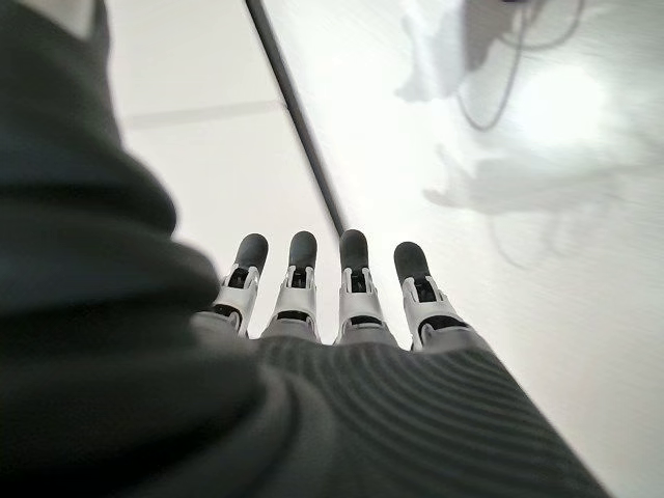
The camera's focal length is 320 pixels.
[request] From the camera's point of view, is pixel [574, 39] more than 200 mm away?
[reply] Yes.
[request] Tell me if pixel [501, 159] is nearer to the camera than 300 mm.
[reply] No.
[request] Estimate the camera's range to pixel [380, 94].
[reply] About 605 mm.
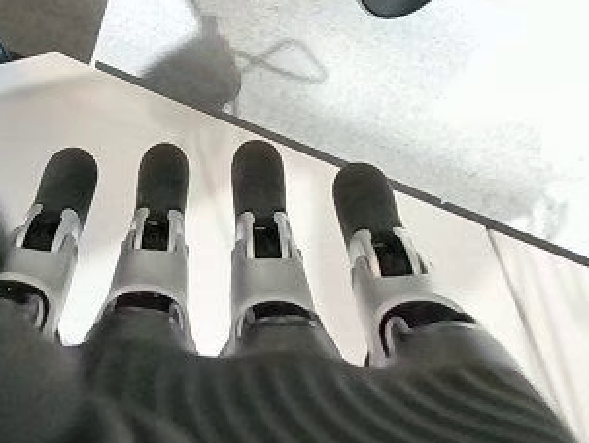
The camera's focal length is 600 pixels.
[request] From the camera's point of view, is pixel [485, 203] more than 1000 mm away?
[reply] No.
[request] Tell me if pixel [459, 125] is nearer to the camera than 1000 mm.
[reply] Yes.
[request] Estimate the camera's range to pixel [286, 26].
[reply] About 558 mm.
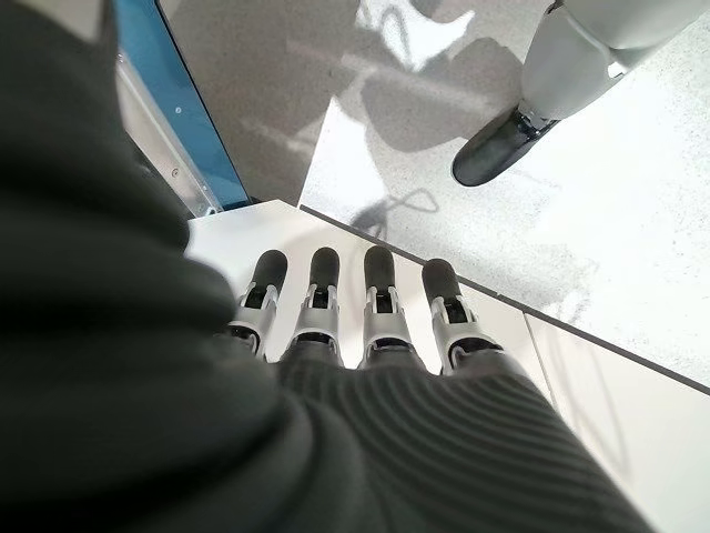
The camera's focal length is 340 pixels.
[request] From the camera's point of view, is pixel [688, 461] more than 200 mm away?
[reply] Yes.
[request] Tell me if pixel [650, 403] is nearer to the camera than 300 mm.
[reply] No.
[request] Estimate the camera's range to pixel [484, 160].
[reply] About 490 mm.
